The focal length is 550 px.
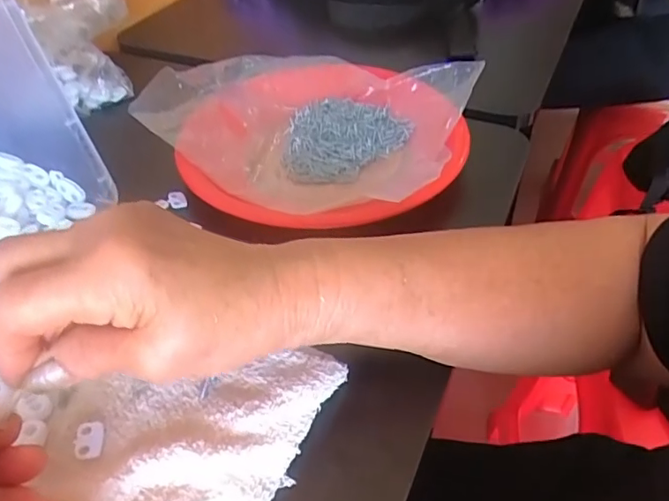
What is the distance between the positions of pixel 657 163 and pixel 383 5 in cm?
52.1

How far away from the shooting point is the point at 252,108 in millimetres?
471

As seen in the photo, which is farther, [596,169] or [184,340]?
[596,169]

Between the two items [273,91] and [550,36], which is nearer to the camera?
[273,91]

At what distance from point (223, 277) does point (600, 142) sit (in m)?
1.165

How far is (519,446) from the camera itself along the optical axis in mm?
468

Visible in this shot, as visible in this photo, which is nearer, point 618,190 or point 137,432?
point 137,432

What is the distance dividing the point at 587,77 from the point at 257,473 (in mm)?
1084

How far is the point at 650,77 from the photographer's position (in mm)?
1141

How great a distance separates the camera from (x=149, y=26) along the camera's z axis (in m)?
0.871

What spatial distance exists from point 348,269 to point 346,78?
1.024 feet

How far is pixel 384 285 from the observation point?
256 mm

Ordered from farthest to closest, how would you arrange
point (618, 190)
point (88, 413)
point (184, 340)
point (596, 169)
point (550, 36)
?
1. point (596, 169)
2. point (618, 190)
3. point (550, 36)
4. point (88, 413)
5. point (184, 340)

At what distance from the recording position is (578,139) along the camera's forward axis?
120.2 centimetres

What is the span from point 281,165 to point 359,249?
0.689 ft

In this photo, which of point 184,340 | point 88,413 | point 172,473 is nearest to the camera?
point 184,340

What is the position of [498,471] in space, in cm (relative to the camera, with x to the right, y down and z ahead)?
(12.7, 17.1, 42.8)

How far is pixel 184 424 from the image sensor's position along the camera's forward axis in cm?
27.1

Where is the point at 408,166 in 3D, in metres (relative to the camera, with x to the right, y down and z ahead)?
(0.060, -0.069, 0.452)

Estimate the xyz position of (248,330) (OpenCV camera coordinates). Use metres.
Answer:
(-0.035, 0.032, 0.225)

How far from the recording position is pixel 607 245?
1.018ft

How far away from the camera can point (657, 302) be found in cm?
28.8

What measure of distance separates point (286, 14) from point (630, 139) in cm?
83.8
